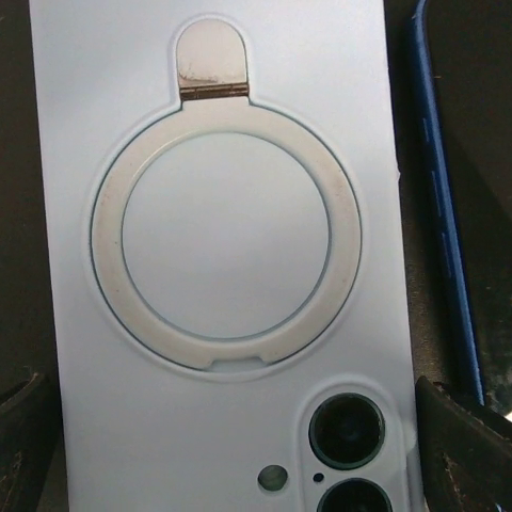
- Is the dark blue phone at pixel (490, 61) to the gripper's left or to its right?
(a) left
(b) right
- b
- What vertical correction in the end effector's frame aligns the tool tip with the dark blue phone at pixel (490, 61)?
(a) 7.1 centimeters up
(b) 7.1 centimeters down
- a
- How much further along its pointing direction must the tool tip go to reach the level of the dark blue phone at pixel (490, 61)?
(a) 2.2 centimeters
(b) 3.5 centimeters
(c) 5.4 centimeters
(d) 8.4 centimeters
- b
